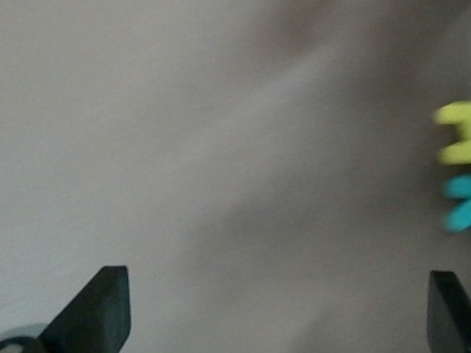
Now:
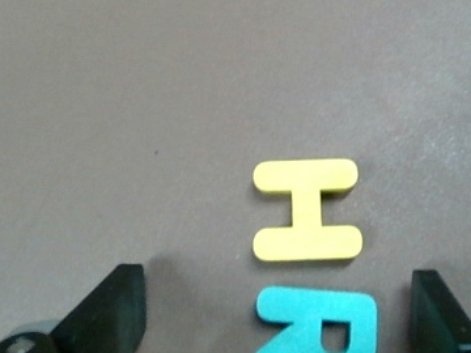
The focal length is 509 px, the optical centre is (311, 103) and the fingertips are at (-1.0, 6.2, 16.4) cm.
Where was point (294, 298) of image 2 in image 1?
out of view
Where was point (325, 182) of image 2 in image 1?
out of view
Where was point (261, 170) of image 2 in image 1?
[442, 111]
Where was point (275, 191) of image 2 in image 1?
[455, 122]
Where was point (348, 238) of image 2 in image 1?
out of view
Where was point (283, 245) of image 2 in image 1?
[460, 154]
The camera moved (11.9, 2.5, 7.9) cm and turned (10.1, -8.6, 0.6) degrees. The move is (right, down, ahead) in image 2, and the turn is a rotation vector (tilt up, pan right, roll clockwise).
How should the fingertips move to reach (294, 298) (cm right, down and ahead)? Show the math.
Same point in image 1: out of view, so can't triangulate
Depth by eye ≈ 14.1 cm
Right of the camera = (x - centre x) * depth / focal length = (294 - 311) * 14.1 / 509 = -0.5 cm
Down from the camera = (y - centre y) * depth / focal length = (298 - 103) * 14.1 / 509 = 5.4 cm
From the fingertips = (right, down, depth) - fingertips = (-0.5, 5.4, 14.1) - (-1.0, 6.2, 16.4) = (0.5, -0.8, -2.3) cm
Between the fingers? yes
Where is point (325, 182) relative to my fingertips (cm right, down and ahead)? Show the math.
Same point in image 1: out of view, so can't triangulate
Depth by eye ≈ 15.3 cm
Right of the camera = (x - centre x) * depth / focal length = (325 - 311) * 15.3 / 509 = 0.4 cm
Down from the camera = (y - centre y) * depth / focal length = (182 - 103) * 15.3 / 509 = 2.4 cm
From the fingertips = (right, down, depth) - fingertips = (0.4, 2.4, 15.3) - (-1.0, 6.2, 16.4) = (1.4, -3.8, -1.1) cm
Between the fingers? no
